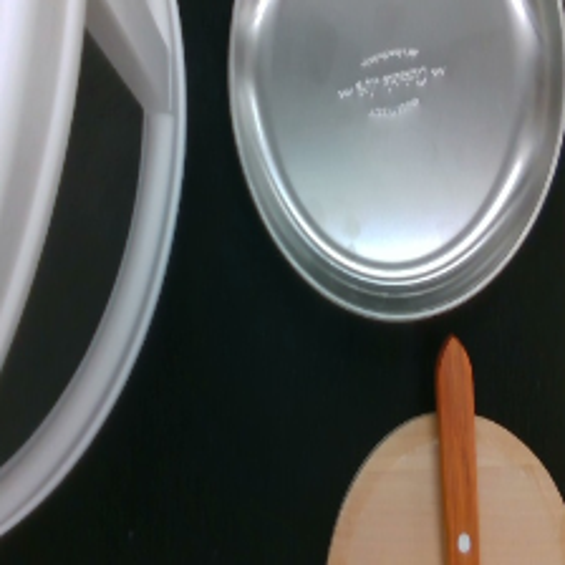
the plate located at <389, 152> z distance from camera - 318 mm
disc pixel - <387, 505>
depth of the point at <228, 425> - 317 mm
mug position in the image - not visible
